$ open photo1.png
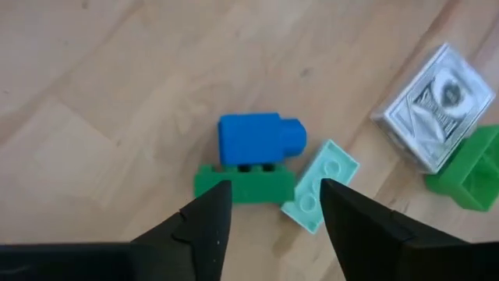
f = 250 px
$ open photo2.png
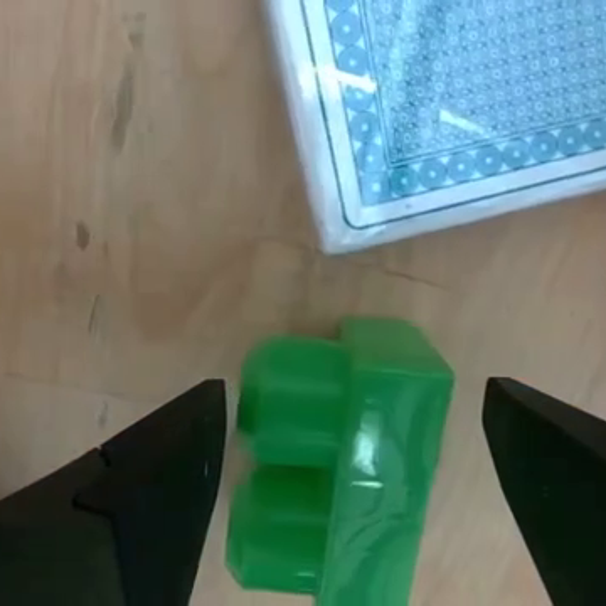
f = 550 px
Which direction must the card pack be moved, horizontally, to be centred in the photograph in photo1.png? left
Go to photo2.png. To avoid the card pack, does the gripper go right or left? left
